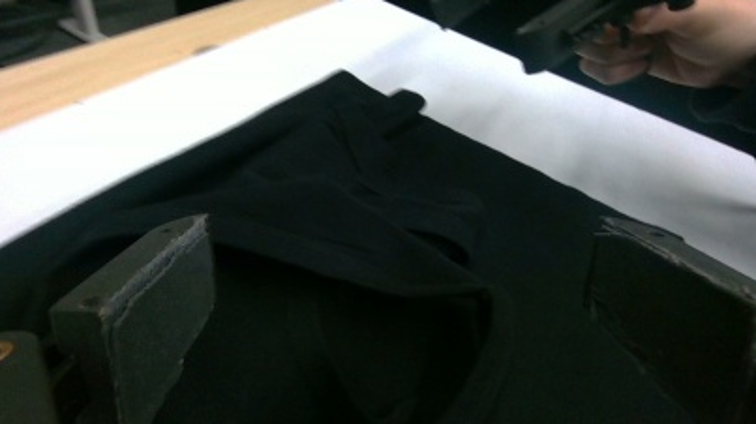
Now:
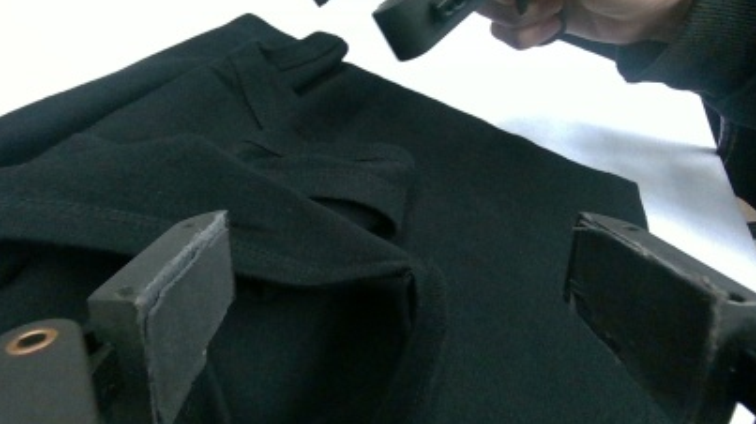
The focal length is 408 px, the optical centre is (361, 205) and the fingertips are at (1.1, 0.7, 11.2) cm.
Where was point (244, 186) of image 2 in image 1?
[358, 217]
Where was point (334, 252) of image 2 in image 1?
[423, 273]
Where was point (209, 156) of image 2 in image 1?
[335, 193]
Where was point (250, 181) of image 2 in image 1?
[362, 213]
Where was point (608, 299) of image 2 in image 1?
[633, 307]
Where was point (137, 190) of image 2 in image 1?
[287, 216]
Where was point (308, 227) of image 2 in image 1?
[404, 253]
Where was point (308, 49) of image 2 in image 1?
[394, 104]
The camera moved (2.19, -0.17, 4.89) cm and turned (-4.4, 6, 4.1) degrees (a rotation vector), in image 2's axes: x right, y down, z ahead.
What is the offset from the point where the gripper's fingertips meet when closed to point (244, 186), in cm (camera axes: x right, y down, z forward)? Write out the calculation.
In image 1: (358, 217)
Lens distortion: small
Corrected for the turn = (358, 217) rotated by (4.4, -6, -4.1) degrees = (315, 187)
Shift in x = 315 - 244 = 71 px
Pixels from centre = 315 - 361 = -46 px
Depth = (focal length * move right - pixels from centre * move ahead) / shift = (408 * 2.19 - (-46) * 4.89) / 71 = (893.52 - (-224.94)) / 71 = 1118.46 / 71 = 15.8 cm
Right of the camera = (x - centre x) * depth / focal length = (244 - 361) * 15.8 / 408 = -4.5 cm
Down from the camera = (y - centre y) * depth / focal length = (186 - 205) * 15.8 / 408 = -0.7 cm
Offset = (right, down, depth) - fingertips = (-4.5, -0.7, 15.8) - (1.1, 0.7, 11.2) = (-5.6, -1.4, 4.6) cm
If I closed now, would that point be between the fingertips? no
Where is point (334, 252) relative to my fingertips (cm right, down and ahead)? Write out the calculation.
In image 1: (423, 273)
Lens distortion: small
Corrected for the turn = (423, 273) rotated by (4.4, -6, -4.1) degrees = (383, 238)
Shift in x = 383 - 334 = 49 px
Pixels from centre = 383 - 361 = 22 px
Depth = (focal length * move right - pixels from centre * move ahead) / shift = (408 * 2.19 - 22 * 4.89) / 49 = (893.52 - 107.58) / 49 = 785.94 / 49 = 16.0 cm
Right of the camera = (x - centre x) * depth / focal length = (334 - 361) * 16.0 / 408 = -1.1 cm
Down from the camera = (y - centre y) * depth / focal length = (252 - 205) * 16.0 / 408 = 1.8 cm
Offset = (right, down, depth) - fingertips = (-1.1, 1.8, 16.0) - (1.1, 0.7, 11.2) = (-2.2, 1.1, 4.8) cm
If I closed now, would that point be between the fingertips? no
